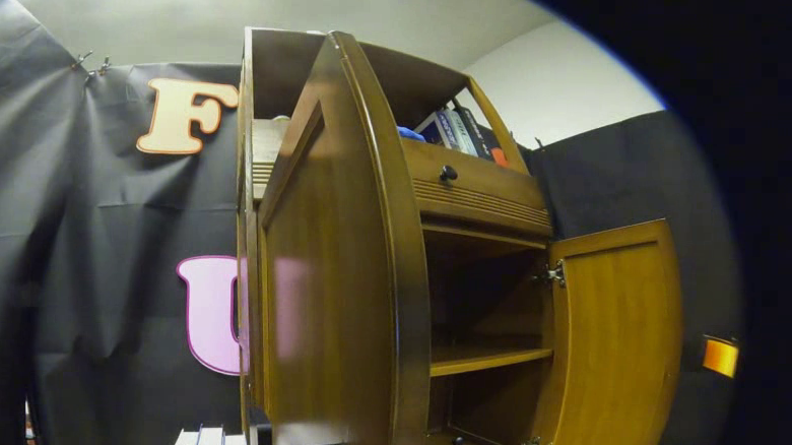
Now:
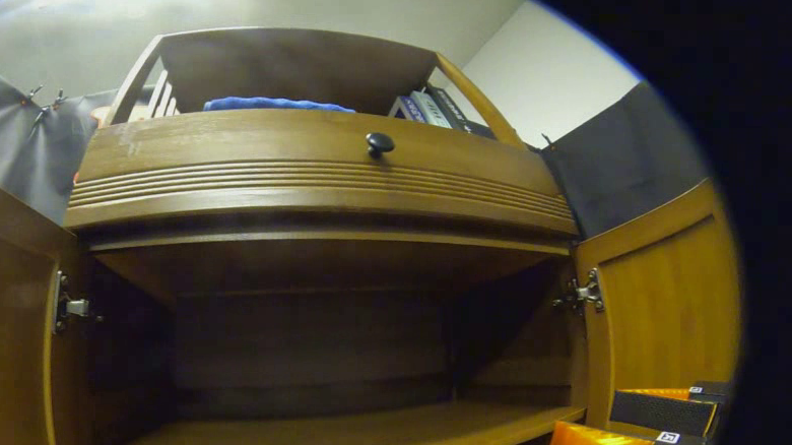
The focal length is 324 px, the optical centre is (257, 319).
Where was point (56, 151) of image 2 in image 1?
[109, 115]
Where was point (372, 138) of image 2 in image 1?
[444, 168]
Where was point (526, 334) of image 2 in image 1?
[511, 298]
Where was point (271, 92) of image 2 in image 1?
hidden
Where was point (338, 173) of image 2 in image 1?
[421, 188]
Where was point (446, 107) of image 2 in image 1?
[470, 125]
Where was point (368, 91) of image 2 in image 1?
[403, 98]
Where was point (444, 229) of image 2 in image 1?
[475, 228]
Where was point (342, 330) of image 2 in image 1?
hidden
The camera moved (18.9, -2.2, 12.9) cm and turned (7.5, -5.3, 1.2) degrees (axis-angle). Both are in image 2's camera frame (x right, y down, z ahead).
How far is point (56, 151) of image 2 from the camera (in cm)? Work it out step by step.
In image 1: (109, 115)
Lens distortion: too large to triangulate
Depth by eye ≈ 62.1 cm
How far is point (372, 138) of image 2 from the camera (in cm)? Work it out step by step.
In image 1: (444, 168)
Lens distortion: too large to triangulate
Depth by eye ≈ 22.3 cm
